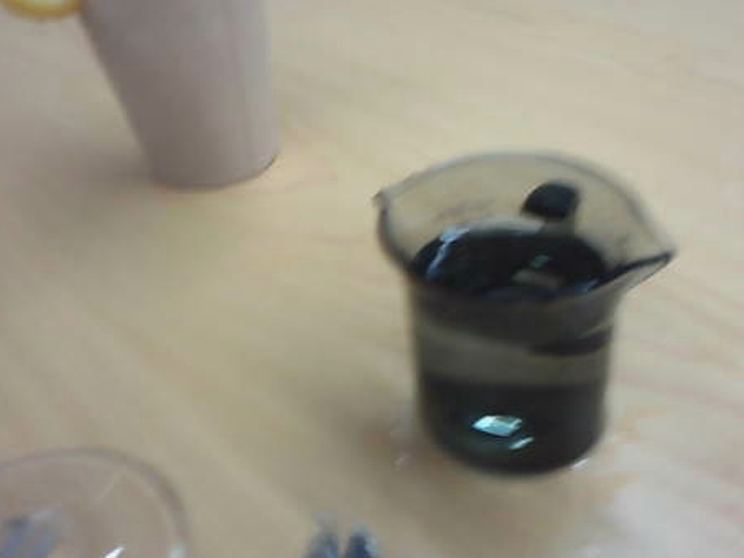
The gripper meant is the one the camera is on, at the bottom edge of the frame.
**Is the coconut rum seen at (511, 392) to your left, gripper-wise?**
No

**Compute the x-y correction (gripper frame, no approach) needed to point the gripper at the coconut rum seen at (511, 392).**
3.0 cm right and 3.2 cm down

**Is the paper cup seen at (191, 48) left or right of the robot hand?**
Left

